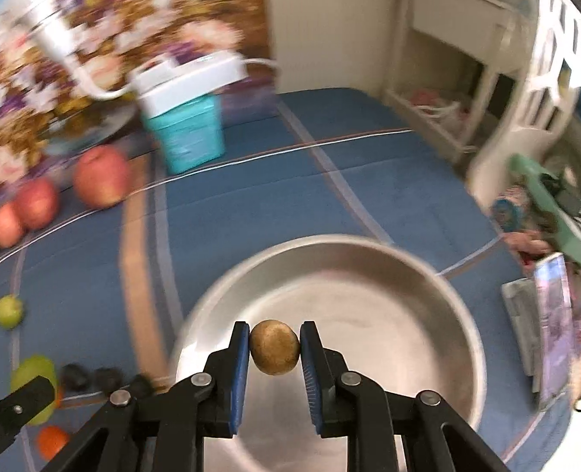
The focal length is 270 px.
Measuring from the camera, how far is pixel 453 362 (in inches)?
6.61

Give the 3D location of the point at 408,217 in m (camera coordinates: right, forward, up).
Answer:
(0.129, 0.269, 0.022)

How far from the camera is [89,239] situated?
0.24 metres

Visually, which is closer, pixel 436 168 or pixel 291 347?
pixel 291 347

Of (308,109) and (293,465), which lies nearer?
(293,465)

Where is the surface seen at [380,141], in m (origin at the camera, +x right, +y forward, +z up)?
(0.130, 0.350, 0.137)

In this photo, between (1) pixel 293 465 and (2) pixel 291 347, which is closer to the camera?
(2) pixel 291 347

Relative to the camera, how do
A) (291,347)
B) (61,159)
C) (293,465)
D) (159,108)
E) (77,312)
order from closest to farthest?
(291,347), (293,465), (77,312), (159,108), (61,159)

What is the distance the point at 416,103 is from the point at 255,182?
0.36m

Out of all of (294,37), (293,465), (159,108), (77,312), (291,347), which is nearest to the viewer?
(291,347)

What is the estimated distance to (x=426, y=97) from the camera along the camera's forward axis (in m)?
0.41

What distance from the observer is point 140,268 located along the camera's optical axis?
8.55 inches

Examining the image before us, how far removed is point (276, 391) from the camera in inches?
6.75

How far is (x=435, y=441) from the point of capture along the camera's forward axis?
45mm

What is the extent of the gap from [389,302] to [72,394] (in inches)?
11.83

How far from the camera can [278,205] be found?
0.27 meters

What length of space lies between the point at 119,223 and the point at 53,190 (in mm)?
145

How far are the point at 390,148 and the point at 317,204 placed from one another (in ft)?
0.54

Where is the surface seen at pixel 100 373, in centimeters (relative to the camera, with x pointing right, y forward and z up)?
(-15.2, 15.1, -10.7)

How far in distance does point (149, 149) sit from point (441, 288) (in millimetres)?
391

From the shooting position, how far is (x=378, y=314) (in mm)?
205

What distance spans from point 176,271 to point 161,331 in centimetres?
5.4

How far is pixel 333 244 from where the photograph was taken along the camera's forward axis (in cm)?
21.0
